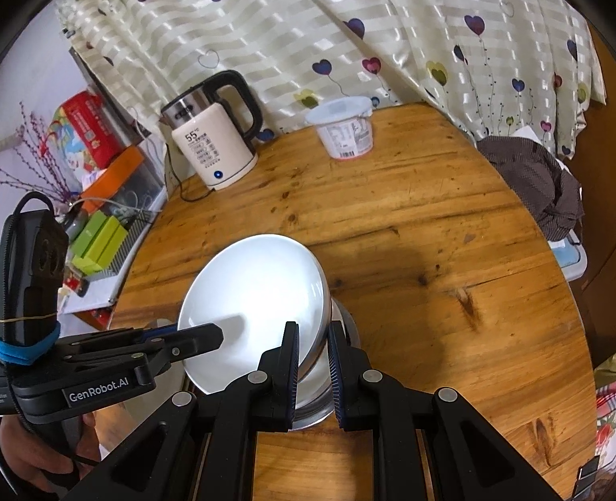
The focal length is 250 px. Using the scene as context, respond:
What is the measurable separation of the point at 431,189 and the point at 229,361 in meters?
0.309

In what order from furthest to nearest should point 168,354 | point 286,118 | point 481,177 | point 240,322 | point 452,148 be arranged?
point 286,118 > point 452,148 > point 481,177 > point 240,322 > point 168,354

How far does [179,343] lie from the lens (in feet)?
0.409

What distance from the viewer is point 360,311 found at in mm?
231

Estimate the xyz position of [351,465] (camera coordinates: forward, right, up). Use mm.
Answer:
(141, 36, -174)

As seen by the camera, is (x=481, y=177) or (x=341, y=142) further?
(x=341, y=142)

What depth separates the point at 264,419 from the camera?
6.2 centimetres

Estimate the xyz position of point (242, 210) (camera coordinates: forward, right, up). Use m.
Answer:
(0.428, -0.117, 0.072)

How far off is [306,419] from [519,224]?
0.304 meters

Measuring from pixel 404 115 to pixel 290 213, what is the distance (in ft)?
1.187

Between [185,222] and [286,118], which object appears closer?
[185,222]

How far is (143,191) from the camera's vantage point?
0.696 meters

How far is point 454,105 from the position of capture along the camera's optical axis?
491 millimetres

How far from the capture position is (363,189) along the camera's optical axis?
0.344 metres

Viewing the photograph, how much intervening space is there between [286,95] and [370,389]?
64.0cm

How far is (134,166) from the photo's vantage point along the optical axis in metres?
0.636

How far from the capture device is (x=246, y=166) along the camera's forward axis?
521 mm

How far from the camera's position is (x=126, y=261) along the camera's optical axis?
553 millimetres

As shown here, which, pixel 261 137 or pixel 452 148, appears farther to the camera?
pixel 261 137

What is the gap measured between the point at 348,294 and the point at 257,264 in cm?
10.7

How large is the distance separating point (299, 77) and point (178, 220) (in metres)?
0.465

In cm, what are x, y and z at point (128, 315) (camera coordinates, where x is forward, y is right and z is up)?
(38.5, -36.1, -12.3)

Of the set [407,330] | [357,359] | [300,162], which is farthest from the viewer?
[300,162]
